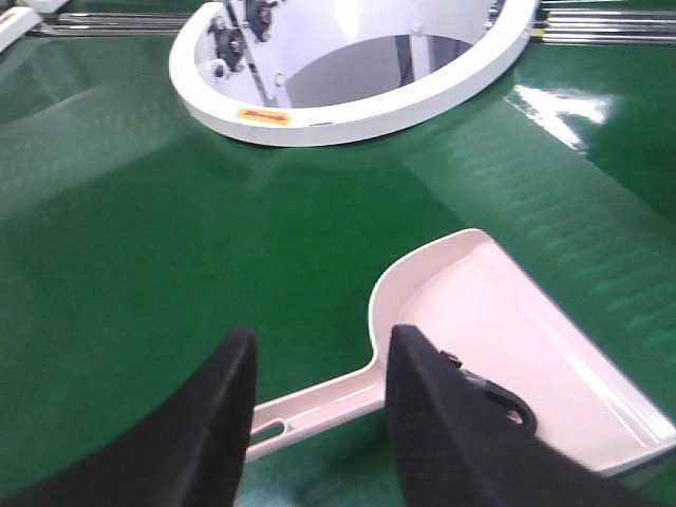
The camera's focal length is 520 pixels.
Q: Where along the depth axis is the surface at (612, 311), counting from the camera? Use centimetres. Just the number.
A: 43.3
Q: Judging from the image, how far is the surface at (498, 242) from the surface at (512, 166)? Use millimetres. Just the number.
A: 107
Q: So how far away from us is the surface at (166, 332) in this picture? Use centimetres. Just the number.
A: 52.5
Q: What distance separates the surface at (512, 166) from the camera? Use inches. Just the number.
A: 22.2
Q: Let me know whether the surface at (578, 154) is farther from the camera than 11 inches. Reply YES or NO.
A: YES
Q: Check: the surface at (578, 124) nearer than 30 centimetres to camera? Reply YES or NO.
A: NO
